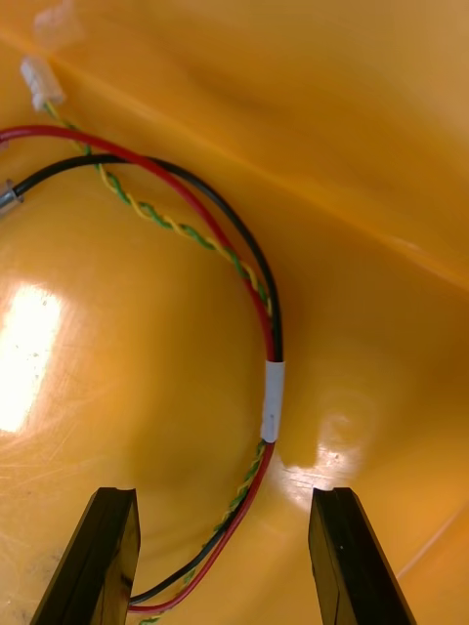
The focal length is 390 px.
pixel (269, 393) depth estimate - 100 mm.
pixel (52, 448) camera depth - 107 mm.
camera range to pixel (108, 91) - 77 mm.
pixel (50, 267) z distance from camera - 89 mm.
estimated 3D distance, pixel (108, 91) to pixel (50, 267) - 40 mm.
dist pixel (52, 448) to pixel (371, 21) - 127 mm.
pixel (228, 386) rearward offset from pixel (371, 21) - 27 mm.
